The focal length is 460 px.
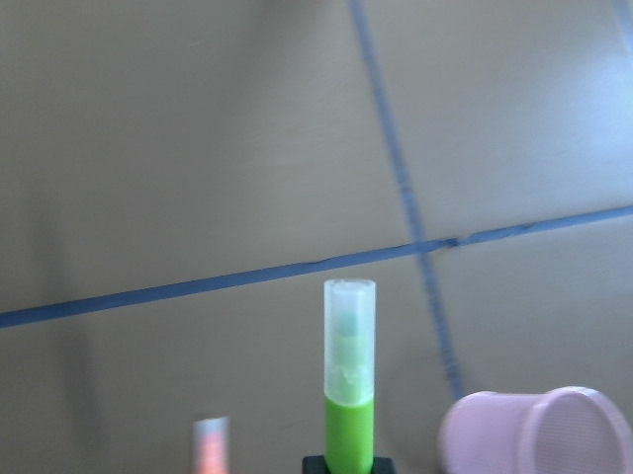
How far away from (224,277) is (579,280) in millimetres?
342

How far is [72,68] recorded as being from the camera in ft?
1.19

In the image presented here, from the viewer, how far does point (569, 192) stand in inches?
18.88

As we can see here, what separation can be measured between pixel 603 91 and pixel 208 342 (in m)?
0.53

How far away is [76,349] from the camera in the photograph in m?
0.31

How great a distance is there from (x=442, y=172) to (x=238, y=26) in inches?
9.14

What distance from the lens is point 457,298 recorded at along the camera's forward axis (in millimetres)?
404

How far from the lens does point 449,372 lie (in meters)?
0.38

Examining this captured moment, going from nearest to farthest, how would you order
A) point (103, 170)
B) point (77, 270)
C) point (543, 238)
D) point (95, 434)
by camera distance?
point (95, 434)
point (77, 270)
point (103, 170)
point (543, 238)

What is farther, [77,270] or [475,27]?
[475,27]

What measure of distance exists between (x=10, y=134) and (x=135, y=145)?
3.39 inches

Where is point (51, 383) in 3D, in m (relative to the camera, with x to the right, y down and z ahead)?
(-0.174, 0.094, 0.300)

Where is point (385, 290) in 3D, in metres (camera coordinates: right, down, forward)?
(0.057, 0.043, 0.387)

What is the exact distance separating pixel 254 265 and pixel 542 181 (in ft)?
1.02

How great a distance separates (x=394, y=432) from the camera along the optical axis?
35.5cm

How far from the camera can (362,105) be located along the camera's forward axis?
434 mm

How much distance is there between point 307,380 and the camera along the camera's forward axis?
0.35 metres

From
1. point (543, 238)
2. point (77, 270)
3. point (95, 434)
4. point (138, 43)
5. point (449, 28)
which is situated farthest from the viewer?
point (449, 28)

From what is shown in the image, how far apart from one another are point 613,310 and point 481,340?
16.0 cm

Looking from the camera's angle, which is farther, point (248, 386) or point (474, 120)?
point (474, 120)

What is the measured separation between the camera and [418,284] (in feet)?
1.30

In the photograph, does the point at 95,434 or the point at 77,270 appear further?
the point at 77,270

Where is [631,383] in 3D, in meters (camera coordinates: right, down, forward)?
(0.298, 0.137, 0.434)
